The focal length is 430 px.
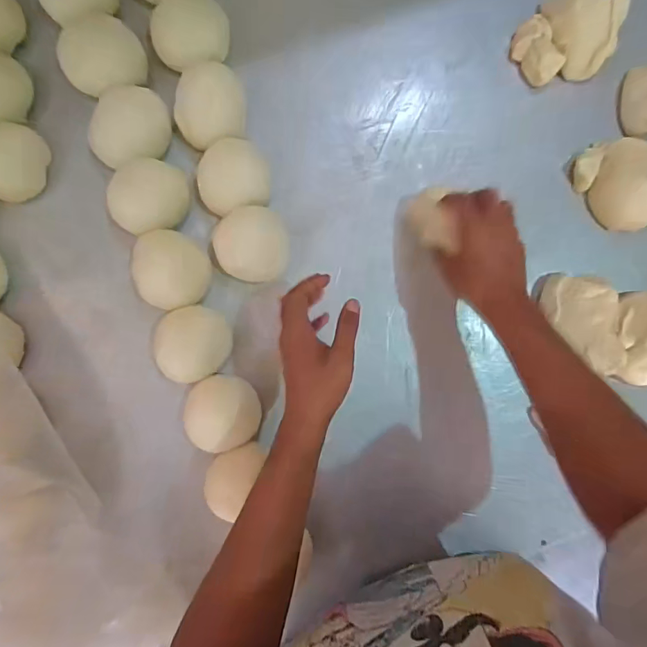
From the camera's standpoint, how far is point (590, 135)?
0.580 metres

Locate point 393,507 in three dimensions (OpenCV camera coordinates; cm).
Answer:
(9.3, 24.3, 57.2)

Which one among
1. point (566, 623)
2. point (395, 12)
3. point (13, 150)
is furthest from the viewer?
point (395, 12)

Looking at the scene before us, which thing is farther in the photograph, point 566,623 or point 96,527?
point 96,527

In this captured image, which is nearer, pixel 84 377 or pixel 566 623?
pixel 566 623

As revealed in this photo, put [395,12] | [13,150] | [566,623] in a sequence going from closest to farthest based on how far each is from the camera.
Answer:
1. [566,623]
2. [13,150]
3. [395,12]

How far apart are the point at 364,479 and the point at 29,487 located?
410 millimetres

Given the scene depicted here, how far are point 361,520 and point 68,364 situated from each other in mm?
428

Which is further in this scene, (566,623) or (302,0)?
(302,0)

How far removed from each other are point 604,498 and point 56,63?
0.750 m

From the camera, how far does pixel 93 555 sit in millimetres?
524

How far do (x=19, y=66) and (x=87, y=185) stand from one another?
0.179 meters

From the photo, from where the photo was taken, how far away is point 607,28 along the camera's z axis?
0.529 m

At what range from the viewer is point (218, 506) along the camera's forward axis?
0.534 m

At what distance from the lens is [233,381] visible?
1.701 ft

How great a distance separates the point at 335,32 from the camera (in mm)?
548

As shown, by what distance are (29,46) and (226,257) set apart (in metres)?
0.368

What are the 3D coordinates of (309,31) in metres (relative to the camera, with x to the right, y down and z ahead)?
(-0.017, -0.362, 0.537)

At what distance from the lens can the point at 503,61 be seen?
578 mm

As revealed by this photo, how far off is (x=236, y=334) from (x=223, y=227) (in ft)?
0.444

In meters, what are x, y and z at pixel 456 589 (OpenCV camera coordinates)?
(0.097, 0.194, 0.316)

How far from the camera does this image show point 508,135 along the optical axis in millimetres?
585

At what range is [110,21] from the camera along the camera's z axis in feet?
1.735
